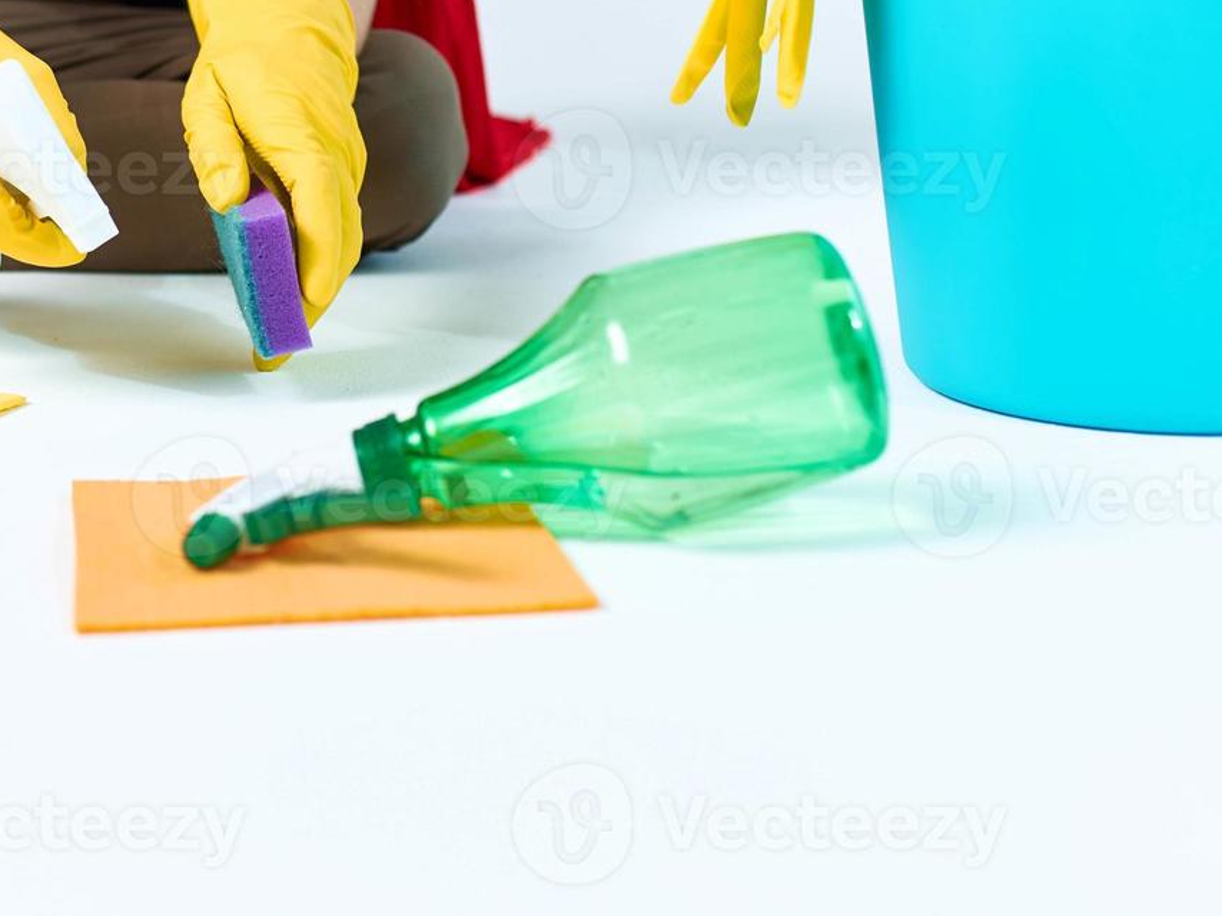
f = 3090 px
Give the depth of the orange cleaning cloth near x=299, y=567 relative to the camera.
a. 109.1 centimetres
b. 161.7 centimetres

a

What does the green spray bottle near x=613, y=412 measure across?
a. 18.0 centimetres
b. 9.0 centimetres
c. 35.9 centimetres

b

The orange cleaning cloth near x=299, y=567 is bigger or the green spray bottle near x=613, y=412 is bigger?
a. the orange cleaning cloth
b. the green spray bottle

b

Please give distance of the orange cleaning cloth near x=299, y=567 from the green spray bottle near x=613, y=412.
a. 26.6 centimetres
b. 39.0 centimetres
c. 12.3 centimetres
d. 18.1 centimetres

c

